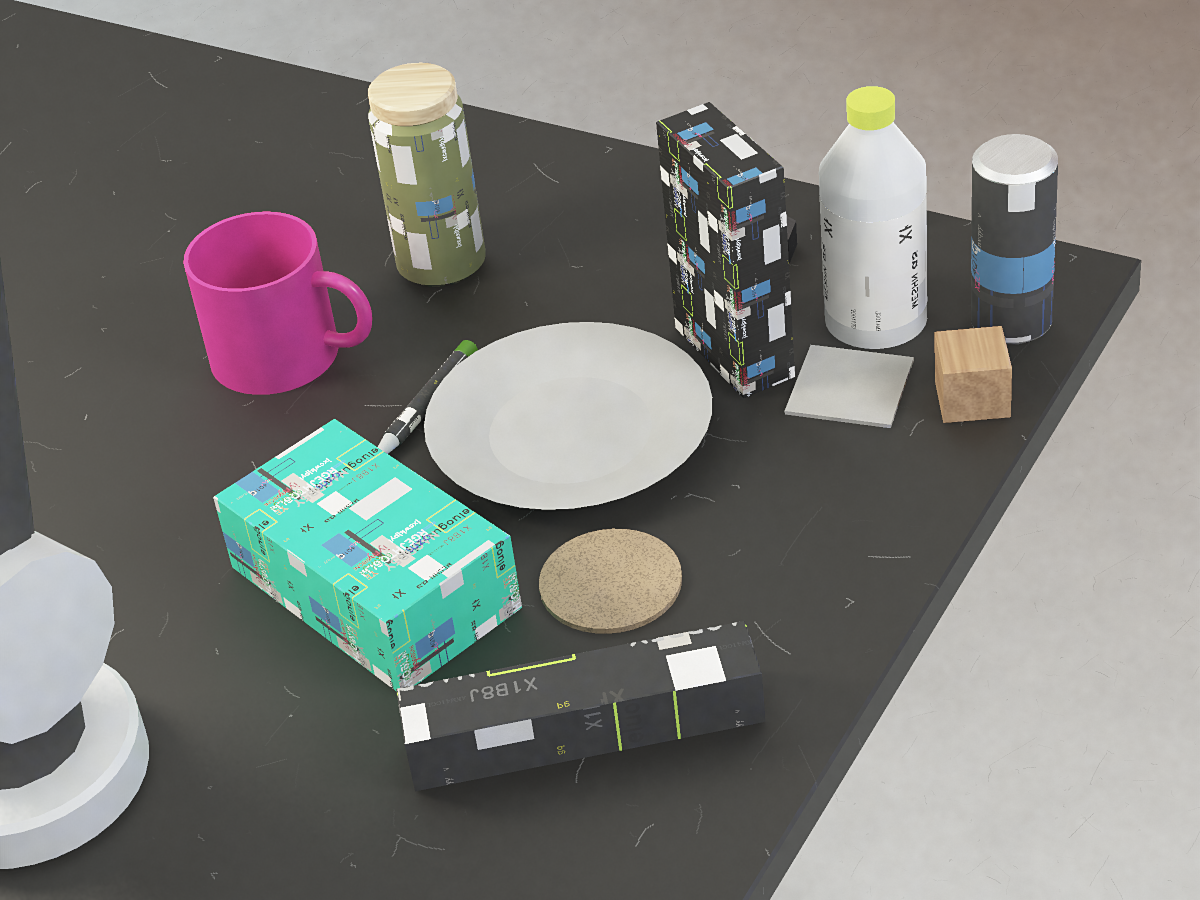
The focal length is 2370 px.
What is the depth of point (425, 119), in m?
1.567
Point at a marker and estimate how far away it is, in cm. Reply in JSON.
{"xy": [422, 400], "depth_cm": 154.6}
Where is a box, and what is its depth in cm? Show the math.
Pixel: (727, 247)
Opposite edges: (716, 108), (743, 397)
Size in pixels = sqrt((743 - 716)**2 + (397 - 108)**2) = 290 px
Real size ~ 18.6 cm
Distance = focal length * real size / size in pixels = 2370 * 18.6 / 290 = 152.0 cm
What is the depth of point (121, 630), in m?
1.428
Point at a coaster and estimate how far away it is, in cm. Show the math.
Pixel: (610, 581)
Opposite edges: (539, 581), (681, 581)
Size in pixels = 681 - 539 = 142 px
Real size ~ 8.5 cm
Distance = focal length * real size / size in pixels = 2370 * 8.5 / 142 = 141.9 cm
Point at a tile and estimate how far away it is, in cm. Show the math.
Pixel: (849, 386)
Opposite edges: (797, 379), (902, 392)
Size in pixels = sqrt((902 - 797)**2 + (392 - 379)**2) = 106 px
Real size ~ 6.9 cm
Distance = focal length * real size / size in pixels = 2370 * 6.9 / 106 = 154.3 cm
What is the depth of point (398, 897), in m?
1.254
